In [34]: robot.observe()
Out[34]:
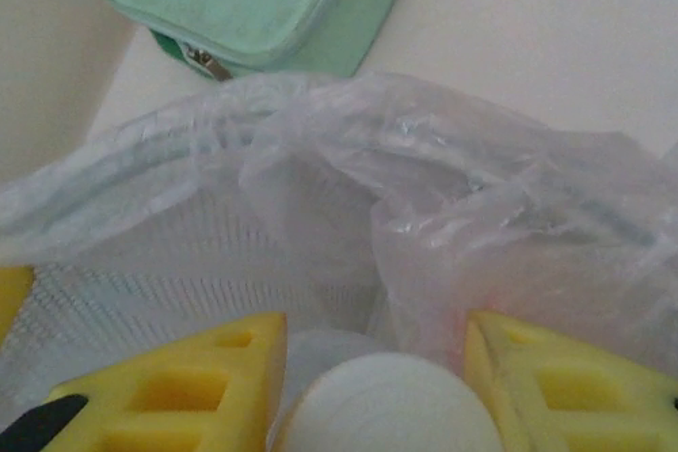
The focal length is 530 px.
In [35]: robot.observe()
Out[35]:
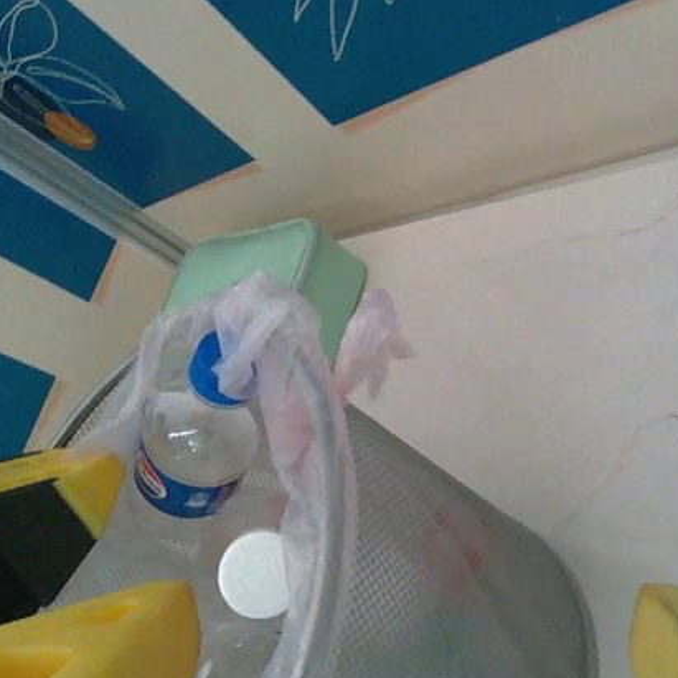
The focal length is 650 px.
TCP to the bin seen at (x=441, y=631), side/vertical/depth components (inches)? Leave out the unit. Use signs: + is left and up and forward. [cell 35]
(-0.5, -6.0, 5.3)
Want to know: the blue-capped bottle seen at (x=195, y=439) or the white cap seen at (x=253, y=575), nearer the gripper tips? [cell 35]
white cap
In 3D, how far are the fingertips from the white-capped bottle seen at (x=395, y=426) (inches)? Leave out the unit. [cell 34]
1.1
